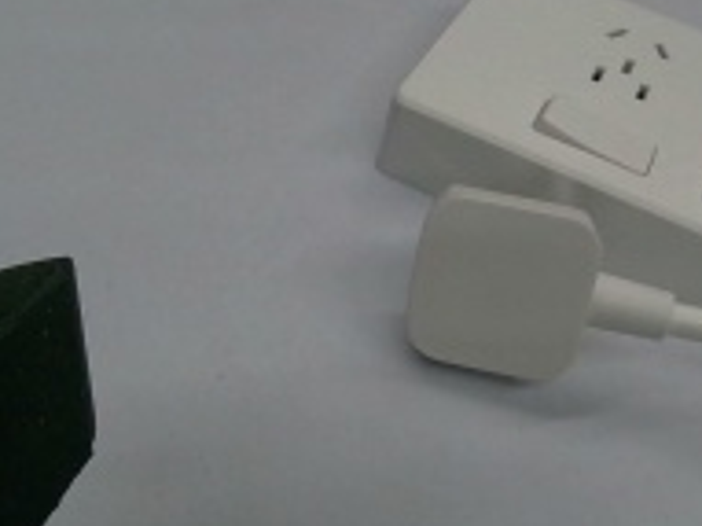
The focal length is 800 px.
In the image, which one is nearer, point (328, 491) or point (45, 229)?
point (328, 491)

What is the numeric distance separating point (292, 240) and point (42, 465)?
11.9 cm

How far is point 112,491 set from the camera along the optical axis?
15.3cm

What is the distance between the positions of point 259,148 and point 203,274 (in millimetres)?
44

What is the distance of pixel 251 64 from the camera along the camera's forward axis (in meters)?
0.24

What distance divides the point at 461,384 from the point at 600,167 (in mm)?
63

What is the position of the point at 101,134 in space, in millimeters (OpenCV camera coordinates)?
(-64, -33, 214)

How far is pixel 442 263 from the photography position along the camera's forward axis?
163 mm

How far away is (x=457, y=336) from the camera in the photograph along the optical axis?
167 mm

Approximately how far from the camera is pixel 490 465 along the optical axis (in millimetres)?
164

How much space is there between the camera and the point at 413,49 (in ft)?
0.83

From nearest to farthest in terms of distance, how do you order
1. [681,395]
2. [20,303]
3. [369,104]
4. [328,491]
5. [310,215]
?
[20,303]
[328,491]
[681,395]
[310,215]
[369,104]

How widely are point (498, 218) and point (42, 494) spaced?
0.335 feet

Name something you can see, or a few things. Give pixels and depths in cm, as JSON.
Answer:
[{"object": "plug", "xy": [501, 281], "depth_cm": 16.1}]

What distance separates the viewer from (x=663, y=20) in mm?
235

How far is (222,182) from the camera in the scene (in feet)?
0.68

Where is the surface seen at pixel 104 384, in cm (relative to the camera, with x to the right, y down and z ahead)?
(-5.0, 2.5, 16.7)

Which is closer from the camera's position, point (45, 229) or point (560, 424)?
point (560, 424)
